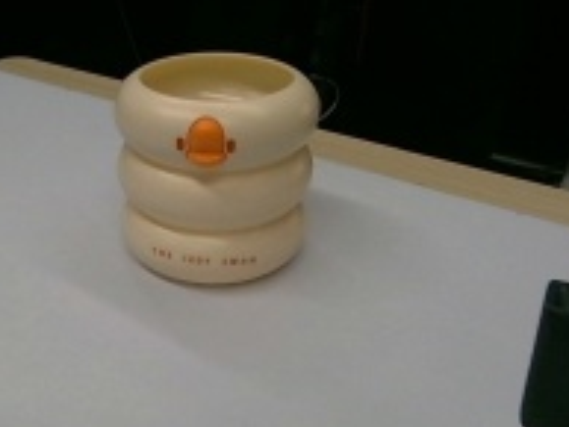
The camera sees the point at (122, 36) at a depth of 146.4 centimeters.
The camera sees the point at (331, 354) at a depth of 29.5 centimeters.
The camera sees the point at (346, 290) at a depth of 33.9 centimeters.
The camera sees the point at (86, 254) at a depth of 35.0 centimeters.
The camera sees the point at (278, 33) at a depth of 153.8 centimeters.
